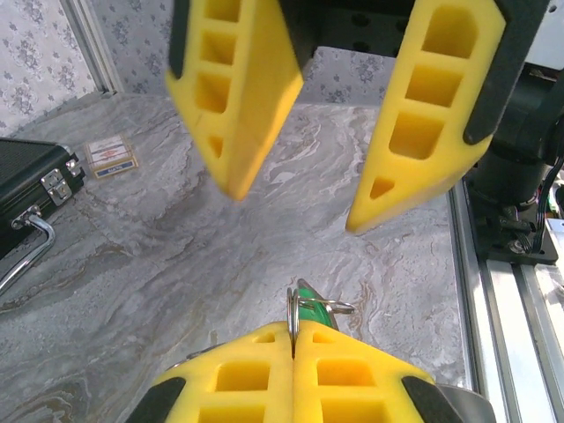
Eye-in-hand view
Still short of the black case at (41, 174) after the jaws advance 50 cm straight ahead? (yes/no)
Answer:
No
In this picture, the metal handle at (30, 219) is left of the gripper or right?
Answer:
Left
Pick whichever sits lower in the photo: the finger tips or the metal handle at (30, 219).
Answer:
The finger tips
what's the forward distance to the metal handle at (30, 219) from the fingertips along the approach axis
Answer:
26.6 cm
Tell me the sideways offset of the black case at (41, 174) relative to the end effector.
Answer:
28.8 cm left
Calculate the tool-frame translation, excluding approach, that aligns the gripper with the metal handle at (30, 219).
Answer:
28.8 cm left, then 9.9 cm down
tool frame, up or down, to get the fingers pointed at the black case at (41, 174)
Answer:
Down
